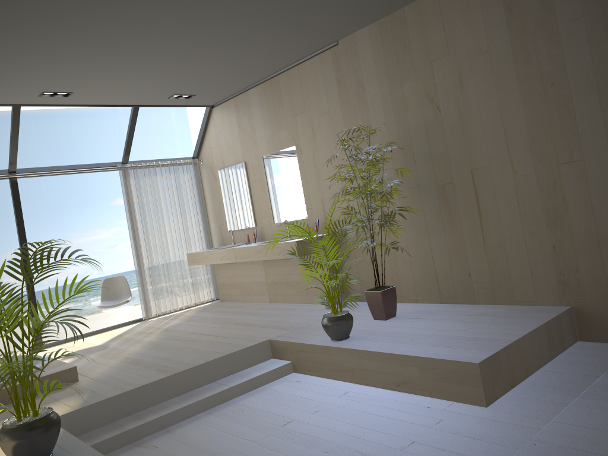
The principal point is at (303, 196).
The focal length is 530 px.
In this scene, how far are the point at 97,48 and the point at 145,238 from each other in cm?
317

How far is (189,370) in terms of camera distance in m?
4.13

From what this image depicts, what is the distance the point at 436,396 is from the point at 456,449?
2.28ft

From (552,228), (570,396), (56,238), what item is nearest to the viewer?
(570,396)

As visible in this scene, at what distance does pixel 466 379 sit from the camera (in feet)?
10.4

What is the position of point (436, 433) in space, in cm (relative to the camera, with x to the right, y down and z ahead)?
(73, 130, 287)

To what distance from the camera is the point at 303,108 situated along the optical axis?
600cm

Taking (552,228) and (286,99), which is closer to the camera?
(552,228)

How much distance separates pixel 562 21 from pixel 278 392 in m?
3.47

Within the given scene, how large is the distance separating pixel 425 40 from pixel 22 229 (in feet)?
16.4

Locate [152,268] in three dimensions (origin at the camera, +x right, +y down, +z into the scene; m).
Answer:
(-2.04, 0.97, 7.08)

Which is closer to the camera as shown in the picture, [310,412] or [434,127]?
[310,412]

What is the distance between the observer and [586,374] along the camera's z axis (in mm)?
3319

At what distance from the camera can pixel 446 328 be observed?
3.99 m

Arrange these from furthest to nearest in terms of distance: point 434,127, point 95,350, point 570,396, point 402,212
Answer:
point 95,350 > point 402,212 > point 434,127 > point 570,396

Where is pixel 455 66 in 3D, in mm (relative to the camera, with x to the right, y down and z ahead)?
(1299, -1116, 4501)

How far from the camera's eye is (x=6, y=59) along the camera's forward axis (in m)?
4.43

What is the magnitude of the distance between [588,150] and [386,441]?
2.49 meters

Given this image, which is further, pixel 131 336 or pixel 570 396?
pixel 131 336

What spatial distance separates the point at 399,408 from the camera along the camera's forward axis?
331 centimetres

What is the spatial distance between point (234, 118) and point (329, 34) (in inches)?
87.1

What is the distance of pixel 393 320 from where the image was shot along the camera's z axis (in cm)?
453

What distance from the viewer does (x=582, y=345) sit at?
3.88m
